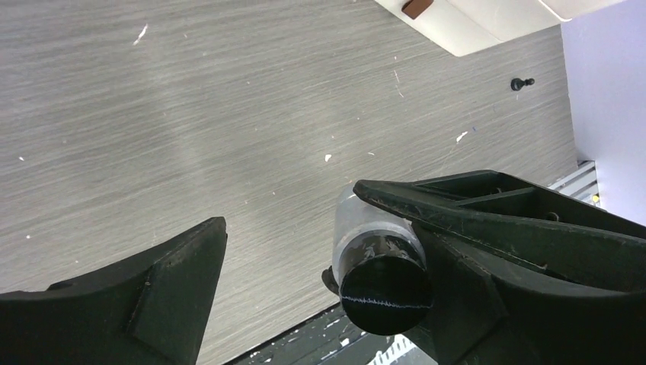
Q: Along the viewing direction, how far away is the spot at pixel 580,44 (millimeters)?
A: Estimated at 605 millimeters.
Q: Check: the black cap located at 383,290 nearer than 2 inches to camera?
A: nope
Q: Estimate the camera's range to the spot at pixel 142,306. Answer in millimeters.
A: 79 millimeters from the camera.
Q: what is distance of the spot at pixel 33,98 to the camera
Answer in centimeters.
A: Around 29.7 centimeters.
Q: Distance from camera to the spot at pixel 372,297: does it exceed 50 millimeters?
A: yep
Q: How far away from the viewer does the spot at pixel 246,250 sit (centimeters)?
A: That's 39.0 centimeters.
